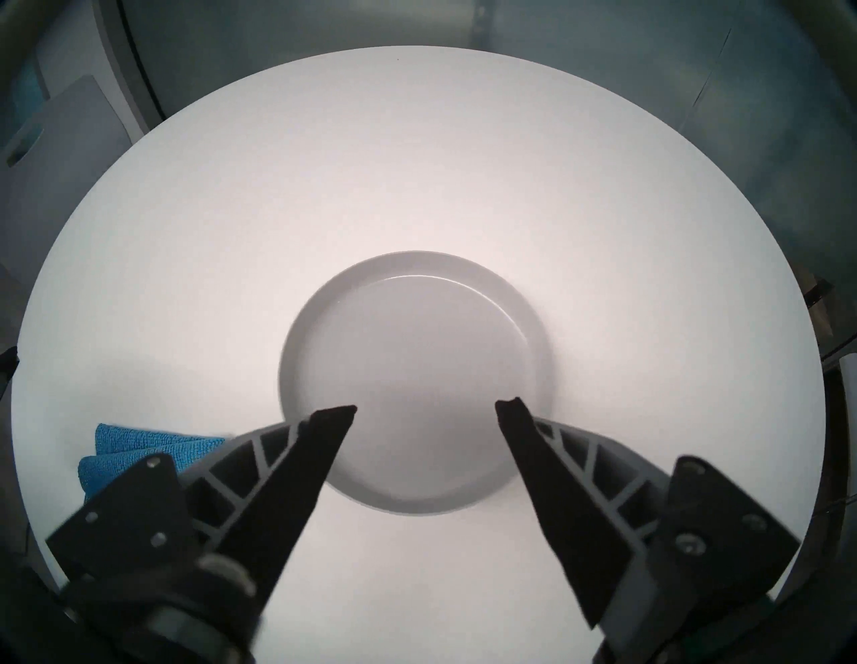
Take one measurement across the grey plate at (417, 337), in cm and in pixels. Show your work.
Physical span ≈ 18.6 cm
Opposite edges: (348, 496), (478, 265)
Apparent span = √((478 − 348)² + (496 − 265)²) = 265 px
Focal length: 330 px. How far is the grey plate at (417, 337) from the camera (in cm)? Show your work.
Depth = focal length × physical span / apparent span = 330 × 18.6 / 265 = 23.2 cm
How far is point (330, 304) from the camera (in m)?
0.248
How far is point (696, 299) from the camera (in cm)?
27.4
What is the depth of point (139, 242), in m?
0.284
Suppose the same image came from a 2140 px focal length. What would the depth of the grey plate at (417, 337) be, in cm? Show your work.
Depth = focal length × physical span / apparent span = 2140 × 18.6 / 265 = 150.2 cm
